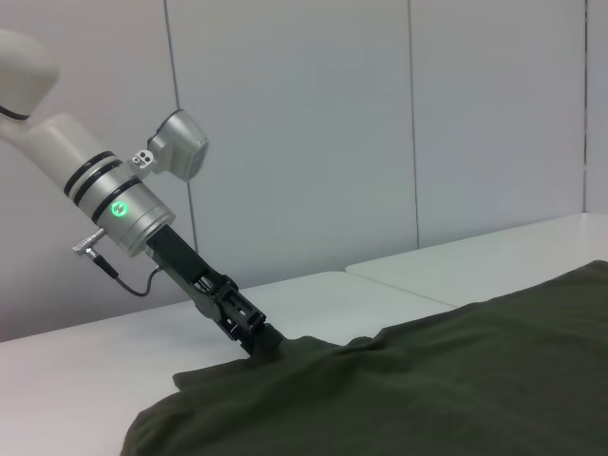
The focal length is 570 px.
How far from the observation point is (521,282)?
0.761 meters

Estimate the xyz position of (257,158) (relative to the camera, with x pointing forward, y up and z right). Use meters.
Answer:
(0.871, 0.108, -0.079)

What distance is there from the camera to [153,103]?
0.793 m

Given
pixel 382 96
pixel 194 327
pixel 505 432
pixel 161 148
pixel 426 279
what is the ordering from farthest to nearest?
pixel 382 96
pixel 426 279
pixel 194 327
pixel 161 148
pixel 505 432

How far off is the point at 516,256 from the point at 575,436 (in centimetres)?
54.1

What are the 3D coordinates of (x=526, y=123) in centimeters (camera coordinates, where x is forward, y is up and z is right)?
(109.2, 19.8, 40.8)

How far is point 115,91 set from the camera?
30.32 inches

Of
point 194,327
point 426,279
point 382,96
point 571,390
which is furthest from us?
point 382,96

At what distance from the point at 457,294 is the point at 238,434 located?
0.398 metres

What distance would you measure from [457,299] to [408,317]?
8.3 cm

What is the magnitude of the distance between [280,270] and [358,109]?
0.289 metres

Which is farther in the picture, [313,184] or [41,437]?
[313,184]

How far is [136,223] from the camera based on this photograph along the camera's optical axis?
20.73 inches

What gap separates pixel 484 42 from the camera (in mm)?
1022

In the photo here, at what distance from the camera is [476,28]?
1.010m

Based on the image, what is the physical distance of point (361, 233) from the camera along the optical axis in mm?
972

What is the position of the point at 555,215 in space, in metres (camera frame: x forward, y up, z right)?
(1.161, 0.028, 0.491)

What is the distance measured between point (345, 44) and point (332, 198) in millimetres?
242

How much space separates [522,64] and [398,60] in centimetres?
26.8

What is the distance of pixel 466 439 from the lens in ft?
1.283

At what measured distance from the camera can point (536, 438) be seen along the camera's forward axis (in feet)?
1.280

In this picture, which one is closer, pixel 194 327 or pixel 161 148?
pixel 161 148

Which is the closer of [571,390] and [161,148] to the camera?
[571,390]
